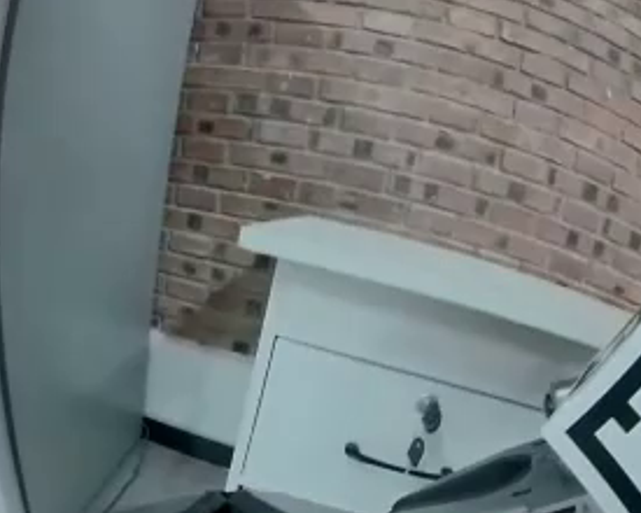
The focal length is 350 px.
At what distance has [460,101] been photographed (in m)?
0.805

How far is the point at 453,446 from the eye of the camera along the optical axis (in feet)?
1.050

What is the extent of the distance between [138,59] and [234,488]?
689 mm

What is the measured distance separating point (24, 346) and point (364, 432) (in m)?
0.452

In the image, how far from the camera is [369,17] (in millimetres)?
781

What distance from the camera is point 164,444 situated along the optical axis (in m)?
0.885

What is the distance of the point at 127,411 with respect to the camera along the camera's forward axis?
75.7 cm

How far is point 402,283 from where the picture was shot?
0.792 feet

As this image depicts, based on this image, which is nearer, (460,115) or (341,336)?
(341,336)

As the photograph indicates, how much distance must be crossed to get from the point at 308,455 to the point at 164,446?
804 mm

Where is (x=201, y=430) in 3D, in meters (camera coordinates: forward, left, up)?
(0.886, 0.324, -0.498)

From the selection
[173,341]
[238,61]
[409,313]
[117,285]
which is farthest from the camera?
[173,341]

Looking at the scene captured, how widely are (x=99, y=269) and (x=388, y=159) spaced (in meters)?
0.653

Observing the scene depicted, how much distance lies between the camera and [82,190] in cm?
45.7

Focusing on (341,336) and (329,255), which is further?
(341,336)

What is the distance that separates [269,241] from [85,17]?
43.9 cm

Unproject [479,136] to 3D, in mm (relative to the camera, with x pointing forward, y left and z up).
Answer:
(814, -364, 274)

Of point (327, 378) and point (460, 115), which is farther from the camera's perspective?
point (460, 115)

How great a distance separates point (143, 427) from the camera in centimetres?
87.9

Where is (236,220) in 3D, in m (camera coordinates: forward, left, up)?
(0.854, 0.201, 0.092)

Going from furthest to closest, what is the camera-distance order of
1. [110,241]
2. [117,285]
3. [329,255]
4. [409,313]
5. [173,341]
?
[173,341] > [117,285] > [110,241] > [409,313] > [329,255]

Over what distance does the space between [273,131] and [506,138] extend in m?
0.532

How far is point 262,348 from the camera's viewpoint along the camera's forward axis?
0.315 m
